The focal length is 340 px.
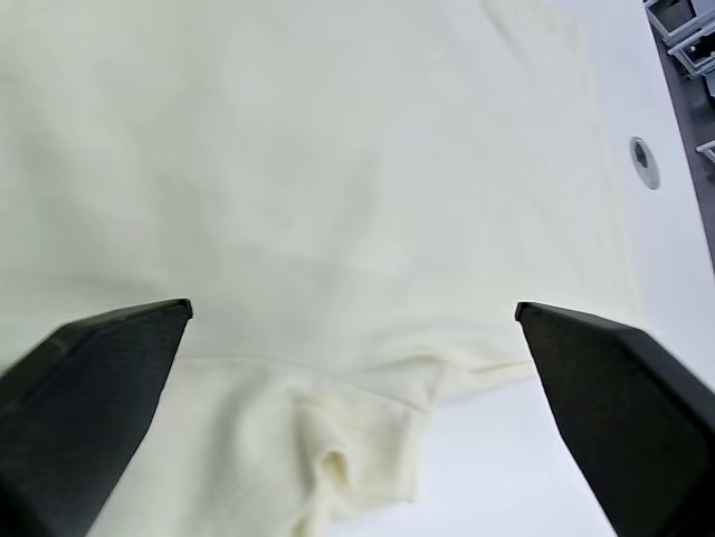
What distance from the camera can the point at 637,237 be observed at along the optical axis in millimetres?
316

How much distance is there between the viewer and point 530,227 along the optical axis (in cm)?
23.3

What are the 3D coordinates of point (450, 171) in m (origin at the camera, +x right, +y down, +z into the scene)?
(0.056, -0.069, 0.203)

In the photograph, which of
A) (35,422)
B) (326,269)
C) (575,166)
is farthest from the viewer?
(575,166)

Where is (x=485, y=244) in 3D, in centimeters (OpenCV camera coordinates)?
(7.8, -2.6, 20.5)

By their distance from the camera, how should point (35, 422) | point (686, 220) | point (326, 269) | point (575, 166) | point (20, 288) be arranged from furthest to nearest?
point (686, 220), point (575, 166), point (326, 269), point (20, 288), point (35, 422)

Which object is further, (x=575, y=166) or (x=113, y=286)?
(x=575, y=166)

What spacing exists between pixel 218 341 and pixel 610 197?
346 mm

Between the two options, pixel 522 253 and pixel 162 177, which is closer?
pixel 162 177

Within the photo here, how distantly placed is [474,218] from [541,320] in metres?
0.128

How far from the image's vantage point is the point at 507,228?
0.220m

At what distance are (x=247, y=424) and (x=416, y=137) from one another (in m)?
0.169

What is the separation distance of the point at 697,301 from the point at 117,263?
506 millimetres

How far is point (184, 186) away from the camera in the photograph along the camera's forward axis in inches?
4.91

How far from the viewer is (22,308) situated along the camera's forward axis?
10.2 centimetres

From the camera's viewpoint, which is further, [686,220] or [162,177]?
[686,220]

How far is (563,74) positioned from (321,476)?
0.375 metres

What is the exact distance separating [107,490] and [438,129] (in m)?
0.215

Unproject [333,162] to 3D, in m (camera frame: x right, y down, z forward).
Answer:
(-0.011, -0.060, 0.163)

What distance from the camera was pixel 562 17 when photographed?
33.3 centimetres

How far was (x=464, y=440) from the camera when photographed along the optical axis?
0.171 m

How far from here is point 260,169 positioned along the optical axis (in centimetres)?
14.5

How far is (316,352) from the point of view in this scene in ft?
0.472
